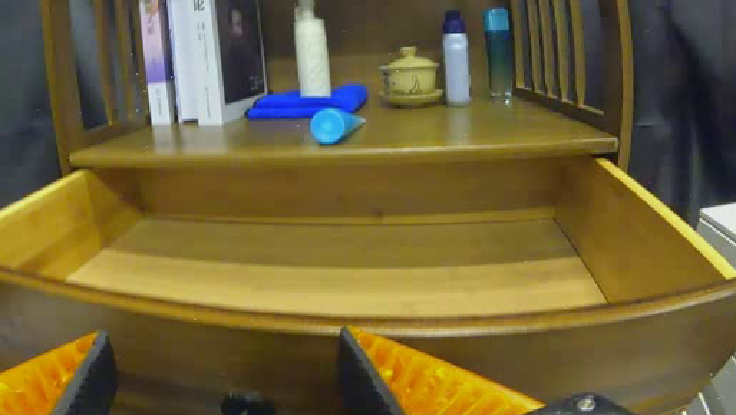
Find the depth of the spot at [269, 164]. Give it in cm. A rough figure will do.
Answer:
Its depth is about 39 cm.
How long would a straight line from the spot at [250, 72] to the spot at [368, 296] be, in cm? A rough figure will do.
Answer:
Looks like 40 cm.
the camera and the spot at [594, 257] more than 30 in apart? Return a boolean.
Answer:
false
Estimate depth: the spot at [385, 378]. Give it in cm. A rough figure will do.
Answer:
Roughly 13 cm from the viewpoint.
